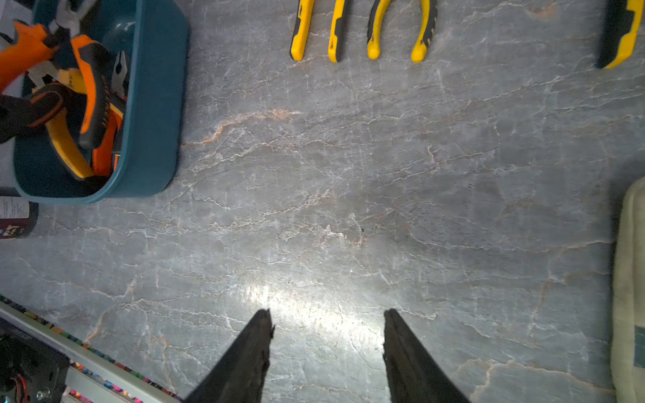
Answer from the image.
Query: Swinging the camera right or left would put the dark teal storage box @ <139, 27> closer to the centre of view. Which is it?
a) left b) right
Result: a
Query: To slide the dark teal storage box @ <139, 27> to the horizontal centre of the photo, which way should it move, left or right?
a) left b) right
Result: b
